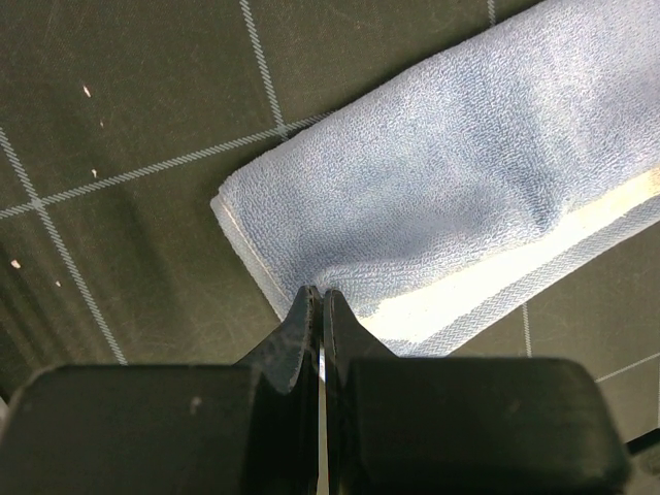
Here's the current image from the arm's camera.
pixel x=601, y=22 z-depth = 7.0 in
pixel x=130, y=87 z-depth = 6.3 in
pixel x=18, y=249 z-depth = 6.5 in
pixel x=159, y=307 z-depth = 7.4 in
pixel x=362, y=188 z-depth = 6.7 in
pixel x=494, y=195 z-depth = 6.8 in
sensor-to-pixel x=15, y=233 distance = 6.4 in
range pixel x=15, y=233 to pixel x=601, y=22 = 10.5 in
